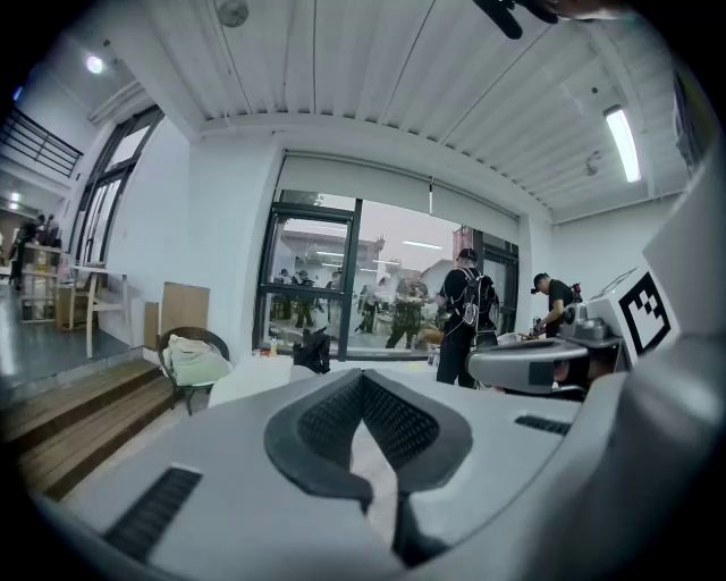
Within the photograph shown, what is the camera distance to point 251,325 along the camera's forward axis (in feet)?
4.845

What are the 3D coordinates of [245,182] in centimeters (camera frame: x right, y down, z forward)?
(-111.1, -100.0, 130.3)

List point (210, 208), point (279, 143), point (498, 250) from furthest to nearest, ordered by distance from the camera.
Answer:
point (498, 250)
point (279, 143)
point (210, 208)

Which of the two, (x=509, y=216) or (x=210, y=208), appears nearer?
(x=210, y=208)

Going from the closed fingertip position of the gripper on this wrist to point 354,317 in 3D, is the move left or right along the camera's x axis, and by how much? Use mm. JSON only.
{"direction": "left", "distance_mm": 86}

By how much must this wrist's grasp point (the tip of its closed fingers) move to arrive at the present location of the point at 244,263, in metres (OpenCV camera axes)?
(-1.014, -0.248, 1.188)

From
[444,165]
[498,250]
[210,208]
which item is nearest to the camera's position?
[210,208]

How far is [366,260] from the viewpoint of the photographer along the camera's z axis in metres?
1.829

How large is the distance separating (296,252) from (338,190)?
2.636ft

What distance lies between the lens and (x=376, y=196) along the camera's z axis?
68.99 inches

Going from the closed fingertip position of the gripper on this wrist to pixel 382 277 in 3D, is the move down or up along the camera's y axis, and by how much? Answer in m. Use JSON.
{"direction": "up", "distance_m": 0.153}

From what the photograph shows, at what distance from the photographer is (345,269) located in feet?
5.711

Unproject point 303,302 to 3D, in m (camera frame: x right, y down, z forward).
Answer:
(-0.619, 0.170, 1.759)

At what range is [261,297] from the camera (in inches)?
64.23

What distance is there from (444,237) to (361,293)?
4.239 feet

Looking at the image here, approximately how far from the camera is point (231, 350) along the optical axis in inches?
49.24

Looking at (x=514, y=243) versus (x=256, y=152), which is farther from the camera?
(x=514, y=243)

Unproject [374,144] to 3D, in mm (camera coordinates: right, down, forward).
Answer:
(142, -1533, 1537)

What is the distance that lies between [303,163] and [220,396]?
2228mm

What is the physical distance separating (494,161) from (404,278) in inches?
80.50

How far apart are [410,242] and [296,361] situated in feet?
5.678

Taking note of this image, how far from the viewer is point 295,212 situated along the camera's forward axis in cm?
164.5

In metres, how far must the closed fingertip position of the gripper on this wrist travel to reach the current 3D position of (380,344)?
1.866

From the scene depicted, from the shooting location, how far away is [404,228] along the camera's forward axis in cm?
191.7

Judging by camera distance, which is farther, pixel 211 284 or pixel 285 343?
pixel 285 343

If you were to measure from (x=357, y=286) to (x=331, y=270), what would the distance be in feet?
1.054

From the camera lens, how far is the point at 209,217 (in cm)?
123.8
